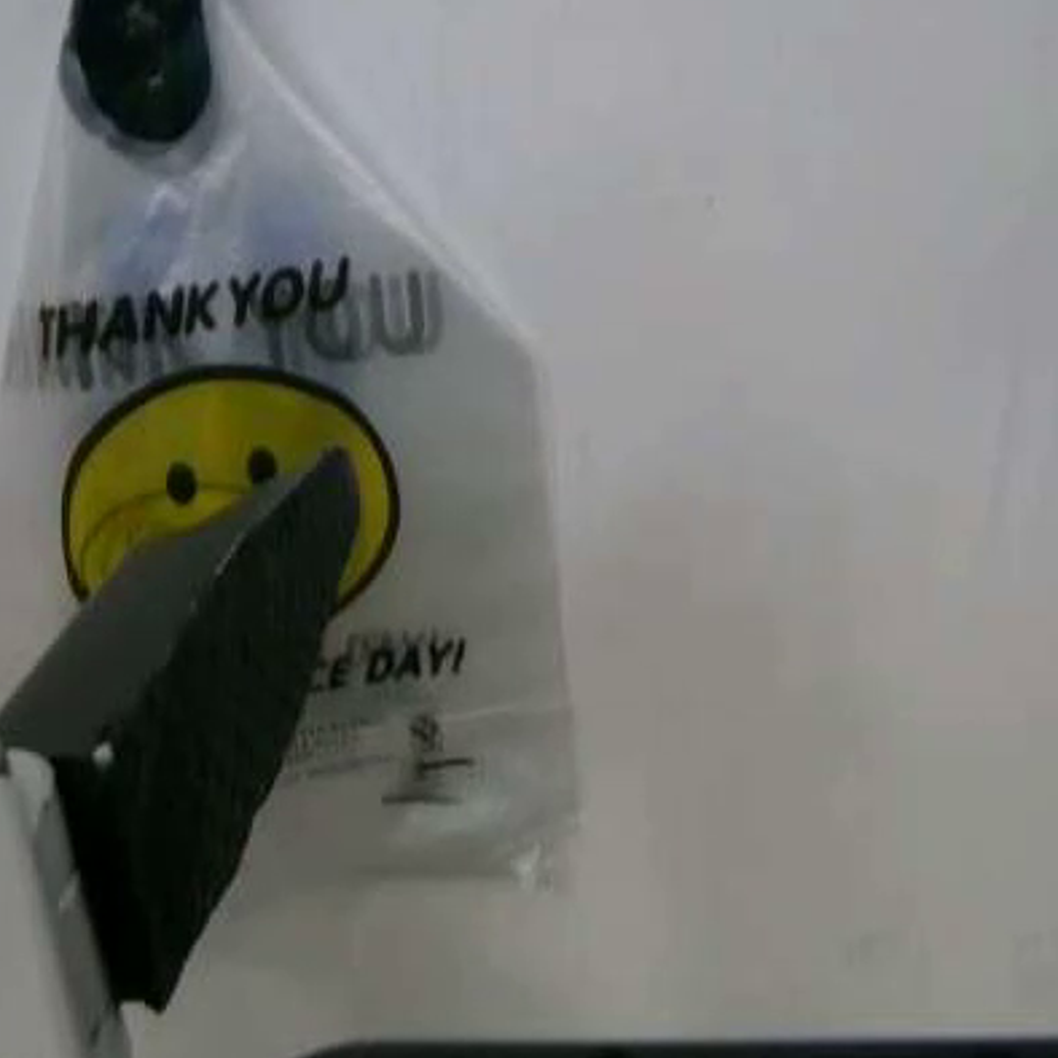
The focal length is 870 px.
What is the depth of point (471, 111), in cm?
39.4
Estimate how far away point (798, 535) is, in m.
0.439
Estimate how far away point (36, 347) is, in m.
0.402
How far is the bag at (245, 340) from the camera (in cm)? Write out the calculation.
Real size ≈ 23.9 cm
Opposite edges: (7, 357), (506, 322)
Apparent size = √((506 - 7)² + (357 - 322)²) = 500 px
Distance = focal length × real size / apparent size = 870 × 23.9 / 500 = 41.6 cm
